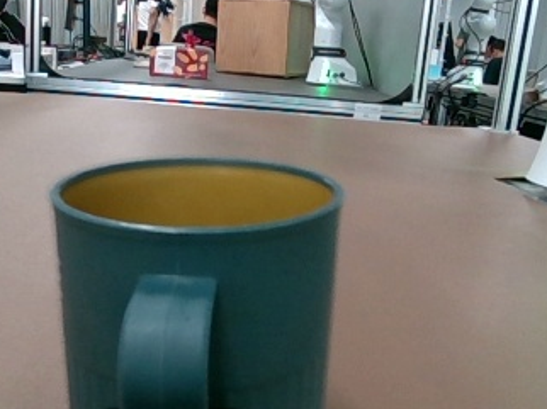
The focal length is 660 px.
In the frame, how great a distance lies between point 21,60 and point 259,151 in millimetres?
1392

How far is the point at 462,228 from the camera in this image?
57.8 cm

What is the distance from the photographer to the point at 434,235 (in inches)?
21.39

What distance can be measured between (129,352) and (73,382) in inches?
1.89

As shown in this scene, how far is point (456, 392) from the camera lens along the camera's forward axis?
28.8cm

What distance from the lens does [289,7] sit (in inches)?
105.01

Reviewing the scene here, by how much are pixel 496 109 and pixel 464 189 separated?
30.44 inches

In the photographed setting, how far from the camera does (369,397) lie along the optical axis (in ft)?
0.90

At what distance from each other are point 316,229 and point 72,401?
7.9cm

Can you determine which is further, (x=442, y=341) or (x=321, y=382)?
(x=442, y=341)

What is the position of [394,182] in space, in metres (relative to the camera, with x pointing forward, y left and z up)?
(0.756, -0.134, 0.025)

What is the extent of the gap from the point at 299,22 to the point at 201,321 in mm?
2709

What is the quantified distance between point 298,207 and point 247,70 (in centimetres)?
266.3

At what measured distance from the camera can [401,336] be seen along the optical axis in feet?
1.11

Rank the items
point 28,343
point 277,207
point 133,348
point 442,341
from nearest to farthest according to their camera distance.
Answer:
1. point 133,348
2. point 277,207
3. point 28,343
4. point 442,341

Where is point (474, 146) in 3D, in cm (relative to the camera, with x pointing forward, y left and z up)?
(111.3, -32.7, 9.5)

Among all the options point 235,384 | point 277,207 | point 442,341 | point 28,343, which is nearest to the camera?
point 235,384

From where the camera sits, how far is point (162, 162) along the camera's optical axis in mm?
207

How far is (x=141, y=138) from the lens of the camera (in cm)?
89.3

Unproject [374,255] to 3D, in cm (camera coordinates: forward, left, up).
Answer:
(47.4, -7.0, -3.6)

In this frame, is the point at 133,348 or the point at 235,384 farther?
the point at 235,384

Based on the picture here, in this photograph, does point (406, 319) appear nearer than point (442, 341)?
No

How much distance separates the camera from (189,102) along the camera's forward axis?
183.9 cm
